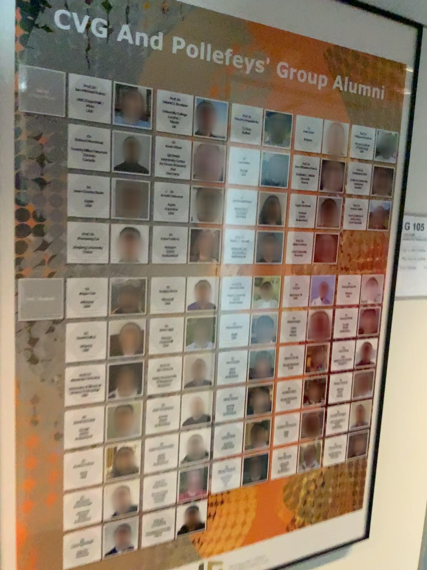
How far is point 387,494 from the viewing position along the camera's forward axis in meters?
1.32

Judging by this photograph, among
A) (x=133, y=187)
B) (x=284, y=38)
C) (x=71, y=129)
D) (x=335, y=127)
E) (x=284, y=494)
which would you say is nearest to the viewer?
(x=71, y=129)

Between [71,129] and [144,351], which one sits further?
[144,351]

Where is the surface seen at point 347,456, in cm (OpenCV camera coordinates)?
(34, 44, 119)

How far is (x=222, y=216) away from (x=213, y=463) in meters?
0.52

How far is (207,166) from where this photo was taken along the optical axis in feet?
2.98

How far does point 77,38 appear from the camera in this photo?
0.77 metres

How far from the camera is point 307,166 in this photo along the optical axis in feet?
3.33

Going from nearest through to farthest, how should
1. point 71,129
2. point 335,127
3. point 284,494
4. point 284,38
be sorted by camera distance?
point 71,129 → point 284,38 → point 335,127 → point 284,494

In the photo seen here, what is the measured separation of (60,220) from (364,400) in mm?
851

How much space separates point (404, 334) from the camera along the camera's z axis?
1222 mm

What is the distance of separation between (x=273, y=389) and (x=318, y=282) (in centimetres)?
26

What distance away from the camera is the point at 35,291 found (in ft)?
2.60

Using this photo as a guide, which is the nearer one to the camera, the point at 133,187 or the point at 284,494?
the point at 133,187

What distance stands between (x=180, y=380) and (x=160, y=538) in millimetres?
330

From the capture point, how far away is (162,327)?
3.00 feet

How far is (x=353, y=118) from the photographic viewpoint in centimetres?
106

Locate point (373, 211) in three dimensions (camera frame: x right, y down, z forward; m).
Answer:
(0.38, -0.16, 1.12)

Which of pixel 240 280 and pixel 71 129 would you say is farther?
pixel 240 280

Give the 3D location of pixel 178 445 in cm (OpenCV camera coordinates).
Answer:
(-7, 34, 96)

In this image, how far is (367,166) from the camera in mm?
1094

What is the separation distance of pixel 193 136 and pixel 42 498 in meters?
0.71

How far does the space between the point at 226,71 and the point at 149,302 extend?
46 centimetres
